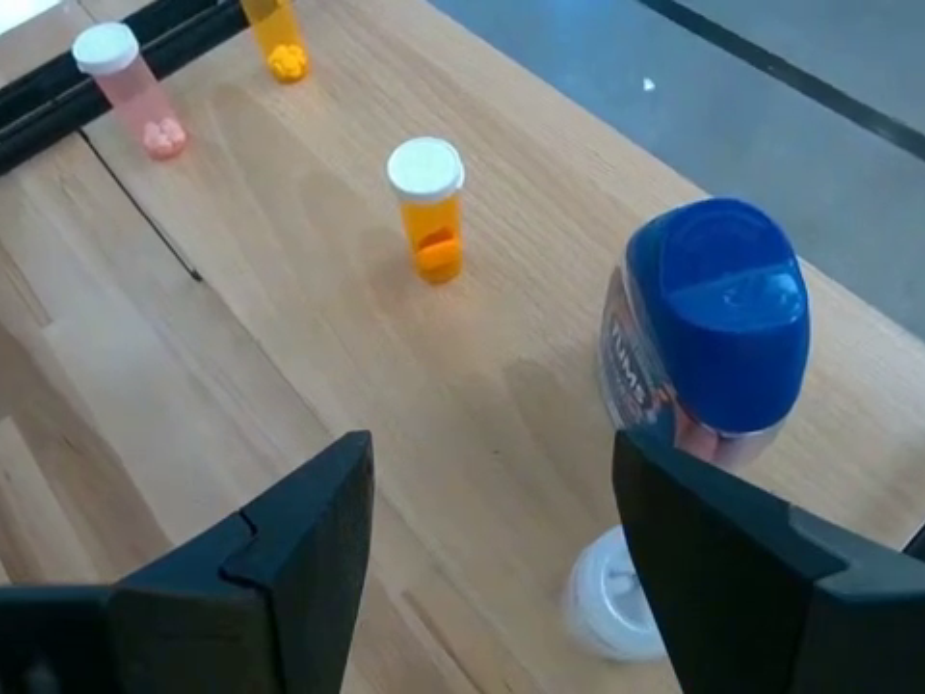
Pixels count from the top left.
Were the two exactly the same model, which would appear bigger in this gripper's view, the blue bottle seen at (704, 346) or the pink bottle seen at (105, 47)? the blue bottle
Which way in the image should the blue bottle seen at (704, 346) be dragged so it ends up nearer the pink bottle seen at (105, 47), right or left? left
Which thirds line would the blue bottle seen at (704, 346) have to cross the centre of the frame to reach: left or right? left
